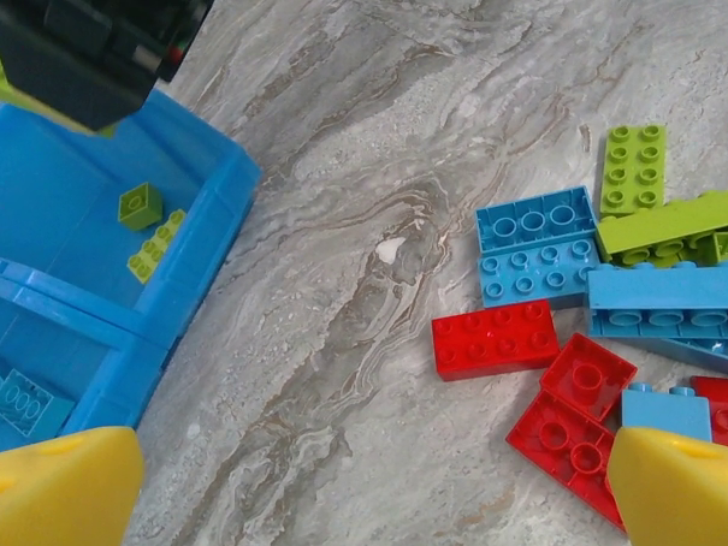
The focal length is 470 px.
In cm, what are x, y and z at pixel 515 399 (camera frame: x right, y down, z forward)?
(8.1, 6.8, 24.9)

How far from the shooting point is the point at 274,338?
32.6cm

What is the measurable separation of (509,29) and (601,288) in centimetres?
27.4

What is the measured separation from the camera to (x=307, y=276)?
341 mm

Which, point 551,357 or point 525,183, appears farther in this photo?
point 525,183

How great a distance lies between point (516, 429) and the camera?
22.1 cm

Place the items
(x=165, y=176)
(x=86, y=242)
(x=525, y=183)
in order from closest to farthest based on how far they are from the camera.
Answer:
(x=525, y=183)
(x=165, y=176)
(x=86, y=242)

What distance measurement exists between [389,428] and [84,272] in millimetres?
333

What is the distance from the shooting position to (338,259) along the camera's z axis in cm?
33.7

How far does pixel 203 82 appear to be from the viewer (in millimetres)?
526

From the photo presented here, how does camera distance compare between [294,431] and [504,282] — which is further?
[294,431]

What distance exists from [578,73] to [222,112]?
33.4 cm

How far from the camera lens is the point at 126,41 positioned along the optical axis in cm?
17.6

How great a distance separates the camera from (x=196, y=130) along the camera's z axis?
1.093 ft

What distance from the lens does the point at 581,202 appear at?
0.880 feet

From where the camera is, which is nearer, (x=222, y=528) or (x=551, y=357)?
(x=551, y=357)

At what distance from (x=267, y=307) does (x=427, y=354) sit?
126mm

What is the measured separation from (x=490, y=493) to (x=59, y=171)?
46.4cm

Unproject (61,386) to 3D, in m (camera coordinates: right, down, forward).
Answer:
(-0.241, 0.091, 0.374)

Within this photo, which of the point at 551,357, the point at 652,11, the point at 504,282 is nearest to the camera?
the point at 551,357

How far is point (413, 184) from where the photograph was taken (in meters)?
0.345

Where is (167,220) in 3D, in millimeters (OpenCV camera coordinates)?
(-176, -47, 423)

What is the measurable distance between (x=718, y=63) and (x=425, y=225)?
213 millimetres
